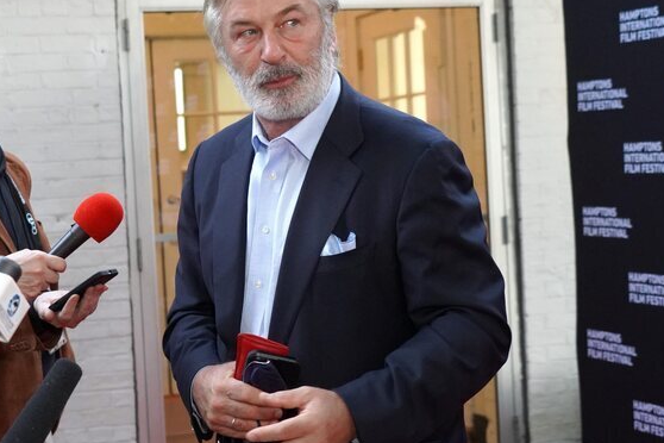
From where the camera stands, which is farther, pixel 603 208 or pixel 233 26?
pixel 603 208

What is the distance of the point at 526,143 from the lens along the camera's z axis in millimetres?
5006

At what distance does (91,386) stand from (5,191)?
184 cm

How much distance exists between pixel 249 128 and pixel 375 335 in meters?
0.53

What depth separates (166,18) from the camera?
453 centimetres

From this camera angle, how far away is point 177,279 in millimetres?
2271

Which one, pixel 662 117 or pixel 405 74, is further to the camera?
pixel 405 74

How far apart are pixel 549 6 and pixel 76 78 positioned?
2.18m

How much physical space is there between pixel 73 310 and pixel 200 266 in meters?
0.36

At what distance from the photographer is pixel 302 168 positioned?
200 centimetres

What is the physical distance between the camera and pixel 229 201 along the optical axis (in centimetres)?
205

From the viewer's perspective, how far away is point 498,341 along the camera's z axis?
1889 millimetres

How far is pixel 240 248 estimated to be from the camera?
6.57 feet

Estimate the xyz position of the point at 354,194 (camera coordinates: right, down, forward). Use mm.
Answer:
(38, -47, 1889)

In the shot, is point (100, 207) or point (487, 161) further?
point (487, 161)

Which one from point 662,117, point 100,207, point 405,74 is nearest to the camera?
point 100,207

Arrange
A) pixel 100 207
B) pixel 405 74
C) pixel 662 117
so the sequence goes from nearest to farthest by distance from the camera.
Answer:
pixel 100 207 < pixel 662 117 < pixel 405 74

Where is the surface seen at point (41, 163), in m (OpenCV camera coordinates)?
(-1.17, -0.23, 4.26)

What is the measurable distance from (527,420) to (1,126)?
272 centimetres

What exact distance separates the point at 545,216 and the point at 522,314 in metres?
0.46

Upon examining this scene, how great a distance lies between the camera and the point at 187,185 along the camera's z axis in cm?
223

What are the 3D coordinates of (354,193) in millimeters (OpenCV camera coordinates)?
(38, -49, 1890)

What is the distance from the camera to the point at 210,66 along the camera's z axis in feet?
15.2
